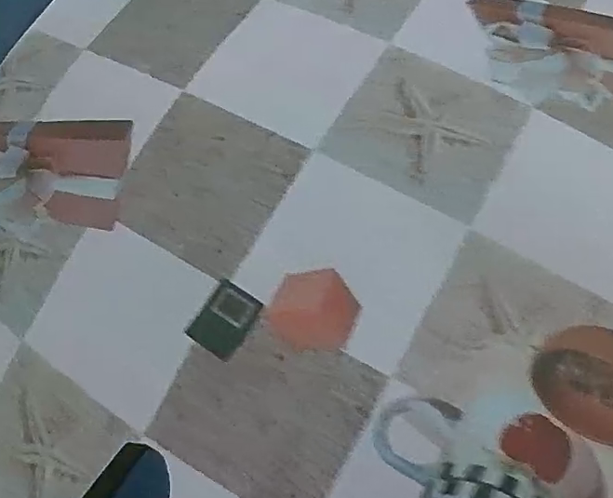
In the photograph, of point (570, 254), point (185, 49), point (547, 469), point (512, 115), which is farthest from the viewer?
point (185, 49)

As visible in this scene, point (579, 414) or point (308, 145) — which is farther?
point (308, 145)

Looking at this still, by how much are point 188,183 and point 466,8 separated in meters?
0.14

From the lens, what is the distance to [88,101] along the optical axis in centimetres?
24.4

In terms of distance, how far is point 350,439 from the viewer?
182 mm

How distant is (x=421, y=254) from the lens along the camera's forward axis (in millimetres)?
200

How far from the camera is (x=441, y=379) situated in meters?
0.18

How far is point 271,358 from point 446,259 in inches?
2.80

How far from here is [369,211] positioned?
20.8 centimetres

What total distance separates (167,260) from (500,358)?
0.414 ft

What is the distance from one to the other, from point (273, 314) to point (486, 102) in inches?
4.67

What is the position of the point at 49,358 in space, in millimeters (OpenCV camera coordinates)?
(-102, 40, 205)

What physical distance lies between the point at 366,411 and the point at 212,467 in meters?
0.06

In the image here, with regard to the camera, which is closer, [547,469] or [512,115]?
[547,469]

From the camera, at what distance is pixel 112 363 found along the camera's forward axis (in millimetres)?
201

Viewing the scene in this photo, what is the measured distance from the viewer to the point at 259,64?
23.7 centimetres

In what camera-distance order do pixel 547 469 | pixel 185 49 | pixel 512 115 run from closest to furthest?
pixel 547 469
pixel 512 115
pixel 185 49

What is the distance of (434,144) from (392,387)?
9.4 cm

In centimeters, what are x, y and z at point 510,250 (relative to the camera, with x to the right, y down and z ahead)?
(7.3, 0.0, 19.6)

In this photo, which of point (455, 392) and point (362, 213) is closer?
point (455, 392)

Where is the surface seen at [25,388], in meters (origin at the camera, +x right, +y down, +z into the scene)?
(-0.113, 0.052, 0.202)

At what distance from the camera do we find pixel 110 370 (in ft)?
0.66

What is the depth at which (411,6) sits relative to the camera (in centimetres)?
24.0
